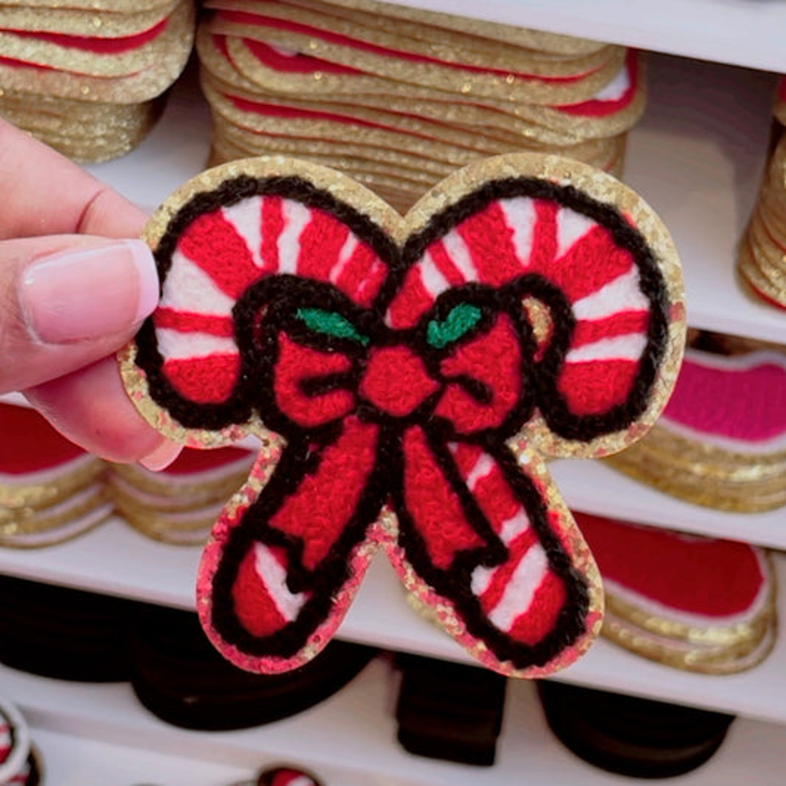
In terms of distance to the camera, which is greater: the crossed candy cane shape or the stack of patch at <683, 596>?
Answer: The stack of patch
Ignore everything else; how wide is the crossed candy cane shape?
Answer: 7.9 cm
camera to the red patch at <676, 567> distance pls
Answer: 42.6 cm
